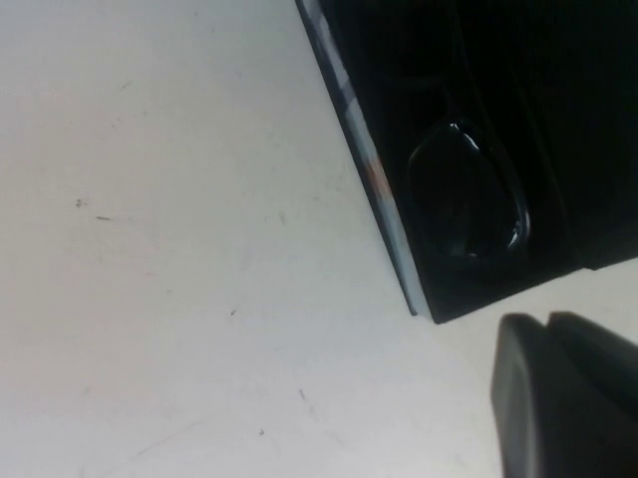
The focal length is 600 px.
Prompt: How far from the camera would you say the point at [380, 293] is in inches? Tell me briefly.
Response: Looks like 10.9 inches.

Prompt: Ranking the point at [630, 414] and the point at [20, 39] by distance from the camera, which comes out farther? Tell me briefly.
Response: The point at [20, 39] is further away.

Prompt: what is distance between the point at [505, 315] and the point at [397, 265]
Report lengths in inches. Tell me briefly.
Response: It comes to 2.2 inches.

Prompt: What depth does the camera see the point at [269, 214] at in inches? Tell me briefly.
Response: Maybe 10.9 inches.

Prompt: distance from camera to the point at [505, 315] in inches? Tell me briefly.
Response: Around 10.9 inches.

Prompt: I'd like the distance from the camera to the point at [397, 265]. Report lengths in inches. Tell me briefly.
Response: I'd estimate 10.8 inches.

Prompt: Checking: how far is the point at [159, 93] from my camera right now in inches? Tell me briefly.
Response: It's roughly 10.7 inches from the lens.

